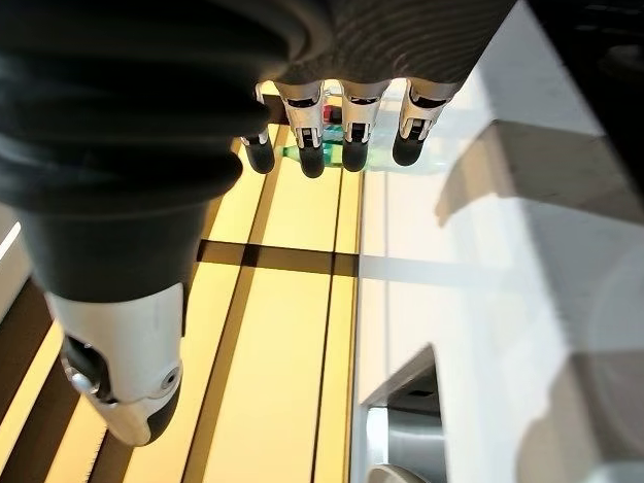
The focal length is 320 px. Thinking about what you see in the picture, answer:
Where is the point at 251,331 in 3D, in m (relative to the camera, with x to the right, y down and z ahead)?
(-0.160, 0.205, 0.727)

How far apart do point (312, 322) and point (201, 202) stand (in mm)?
694

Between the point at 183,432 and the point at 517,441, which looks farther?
the point at 183,432

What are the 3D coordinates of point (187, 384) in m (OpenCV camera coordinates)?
(-0.283, 0.301, 0.661)

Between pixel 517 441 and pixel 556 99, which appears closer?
pixel 517 441

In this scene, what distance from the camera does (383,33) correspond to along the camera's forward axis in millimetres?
75

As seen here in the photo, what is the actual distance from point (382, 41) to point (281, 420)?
686 mm

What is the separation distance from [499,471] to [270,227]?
807 mm

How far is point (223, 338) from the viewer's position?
71.6 centimetres

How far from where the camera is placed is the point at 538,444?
0.087 metres

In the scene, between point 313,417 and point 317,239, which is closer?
point 313,417

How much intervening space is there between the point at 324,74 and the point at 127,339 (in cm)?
8.1

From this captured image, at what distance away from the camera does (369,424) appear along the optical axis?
1.475ft

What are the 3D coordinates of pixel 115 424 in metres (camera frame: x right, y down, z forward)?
(-0.053, 0.047, 0.079)

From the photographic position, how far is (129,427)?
0.080 m

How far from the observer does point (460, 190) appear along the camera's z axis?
0.563 ft

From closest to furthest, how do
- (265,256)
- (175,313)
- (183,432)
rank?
(175,313), (183,432), (265,256)

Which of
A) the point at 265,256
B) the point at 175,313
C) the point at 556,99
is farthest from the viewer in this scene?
the point at 265,256

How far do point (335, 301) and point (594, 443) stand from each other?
2.257 ft

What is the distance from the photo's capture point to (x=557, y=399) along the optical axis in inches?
3.29

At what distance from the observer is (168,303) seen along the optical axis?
7.0 cm

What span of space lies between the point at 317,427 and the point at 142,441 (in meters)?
0.607

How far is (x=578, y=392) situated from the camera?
0.078m
